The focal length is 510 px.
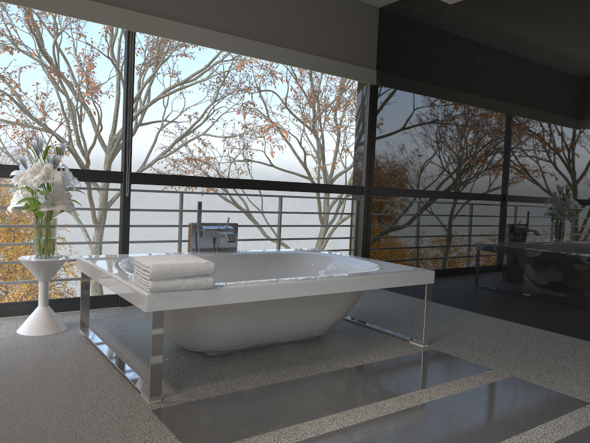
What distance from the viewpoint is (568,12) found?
385cm

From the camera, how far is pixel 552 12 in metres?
3.95

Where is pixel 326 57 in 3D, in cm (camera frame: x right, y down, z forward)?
(32, -159, 512)

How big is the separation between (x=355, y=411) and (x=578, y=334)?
233 centimetres

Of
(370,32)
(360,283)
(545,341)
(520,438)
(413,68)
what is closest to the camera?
(520,438)

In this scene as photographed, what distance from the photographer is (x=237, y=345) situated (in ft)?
9.82

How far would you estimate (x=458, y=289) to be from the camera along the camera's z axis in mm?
4631

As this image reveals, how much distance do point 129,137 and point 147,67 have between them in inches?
585

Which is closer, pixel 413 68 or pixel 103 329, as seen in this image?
pixel 103 329

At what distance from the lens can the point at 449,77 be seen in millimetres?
4733

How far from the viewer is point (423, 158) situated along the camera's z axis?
16.3 feet

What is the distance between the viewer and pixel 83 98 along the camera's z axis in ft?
48.6

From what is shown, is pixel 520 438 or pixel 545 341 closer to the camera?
pixel 520 438

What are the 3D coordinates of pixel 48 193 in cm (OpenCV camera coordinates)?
(-154, -14, 319)

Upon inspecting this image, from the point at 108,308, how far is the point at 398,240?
2841mm

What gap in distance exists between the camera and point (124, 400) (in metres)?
2.33

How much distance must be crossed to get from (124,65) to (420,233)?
197 inches

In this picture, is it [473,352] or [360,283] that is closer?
[360,283]

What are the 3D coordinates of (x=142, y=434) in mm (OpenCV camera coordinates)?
(-603, 860, 2020)

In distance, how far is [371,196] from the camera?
5.56 m

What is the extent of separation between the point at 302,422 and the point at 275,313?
86 cm

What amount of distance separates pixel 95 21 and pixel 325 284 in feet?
8.73

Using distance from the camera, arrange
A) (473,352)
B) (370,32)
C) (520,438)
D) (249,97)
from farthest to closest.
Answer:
(249,97)
(370,32)
(473,352)
(520,438)
